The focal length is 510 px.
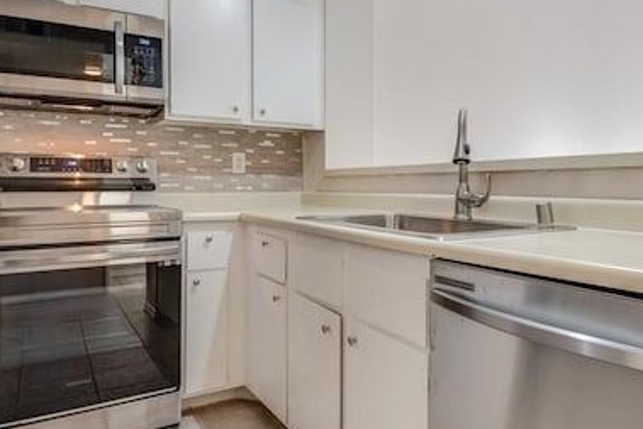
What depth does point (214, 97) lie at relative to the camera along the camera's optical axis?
2471 millimetres

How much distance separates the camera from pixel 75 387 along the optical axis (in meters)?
2.00

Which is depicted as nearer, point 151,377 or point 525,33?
point 151,377

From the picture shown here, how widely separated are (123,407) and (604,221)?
1871 mm

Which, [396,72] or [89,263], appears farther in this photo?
[396,72]

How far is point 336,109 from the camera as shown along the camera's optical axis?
109 inches

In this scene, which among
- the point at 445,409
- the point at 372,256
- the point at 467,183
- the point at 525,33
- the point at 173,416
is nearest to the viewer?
the point at 445,409

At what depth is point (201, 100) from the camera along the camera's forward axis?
8.00 ft

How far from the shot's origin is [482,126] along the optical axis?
13.4ft

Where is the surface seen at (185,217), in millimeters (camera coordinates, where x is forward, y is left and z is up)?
(2194, 566, -9)

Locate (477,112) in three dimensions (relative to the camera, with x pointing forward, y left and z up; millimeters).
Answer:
(4080, -1297, 847)

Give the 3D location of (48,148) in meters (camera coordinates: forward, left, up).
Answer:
(2.36, 1.22, 0.30)

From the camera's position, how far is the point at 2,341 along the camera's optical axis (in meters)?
1.85

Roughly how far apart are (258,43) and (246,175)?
72 cm

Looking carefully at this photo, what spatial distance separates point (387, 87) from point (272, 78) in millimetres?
1829

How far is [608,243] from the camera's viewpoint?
1134 mm

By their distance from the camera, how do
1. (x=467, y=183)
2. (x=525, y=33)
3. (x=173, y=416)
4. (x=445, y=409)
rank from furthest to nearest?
(x=525, y=33)
(x=173, y=416)
(x=467, y=183)
(x=445, y=409)

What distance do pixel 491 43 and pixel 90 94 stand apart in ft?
10.2

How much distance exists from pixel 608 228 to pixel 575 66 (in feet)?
9.54

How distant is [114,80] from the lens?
2.18 meters

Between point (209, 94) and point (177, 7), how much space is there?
0.41 meters

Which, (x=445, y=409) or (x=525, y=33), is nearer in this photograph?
(x=445, y=409)

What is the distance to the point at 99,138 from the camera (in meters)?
2.46
